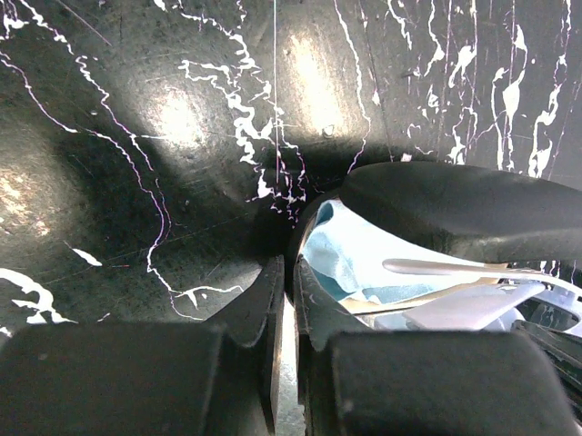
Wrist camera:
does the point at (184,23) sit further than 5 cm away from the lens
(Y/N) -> Y.
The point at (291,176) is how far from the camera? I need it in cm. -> 14.7 cm.
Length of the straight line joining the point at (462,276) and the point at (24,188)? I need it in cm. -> 17.0 cm.
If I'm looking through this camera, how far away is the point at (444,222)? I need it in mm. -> 97 mm.
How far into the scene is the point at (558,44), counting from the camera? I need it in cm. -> 20.1 cm.
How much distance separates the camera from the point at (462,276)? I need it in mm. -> 160 mm.
